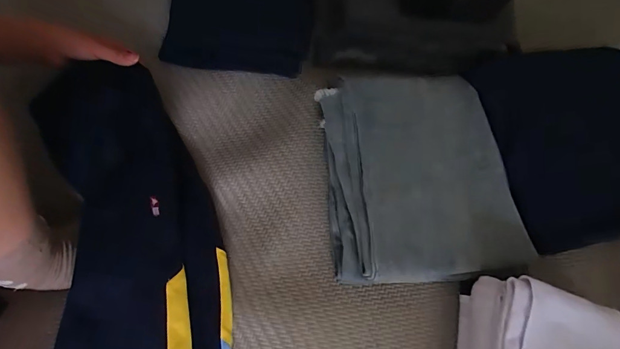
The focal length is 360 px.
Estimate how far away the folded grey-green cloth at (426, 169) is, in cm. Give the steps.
Endpoints: (332, 254), (537, 254)
Physical span ≈ 25.7 cm
Span in the image = 537 - 332 = 205 px
Depth = focal length × physical span / span in the image = 360 × 25.7 / 205 = 45.1 cm
